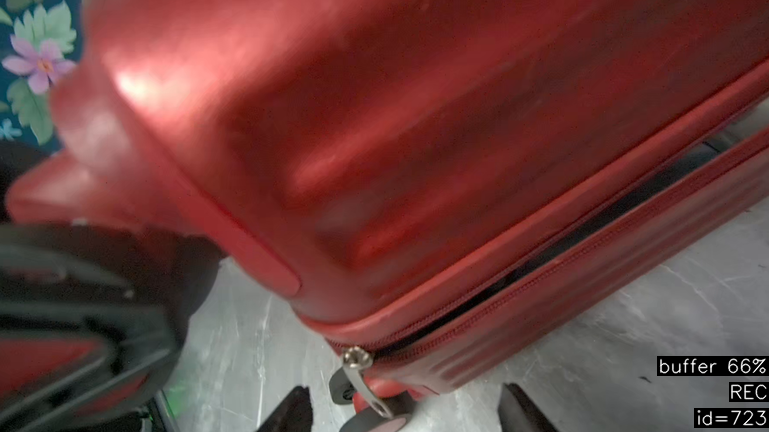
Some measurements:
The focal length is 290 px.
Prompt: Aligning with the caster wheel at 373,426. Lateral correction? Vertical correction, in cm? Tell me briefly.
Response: Just 1.8 centimetres to the left and 11.2 centimetres down.

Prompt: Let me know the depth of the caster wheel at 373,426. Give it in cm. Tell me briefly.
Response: Somewhere near 19.7 centimetres.

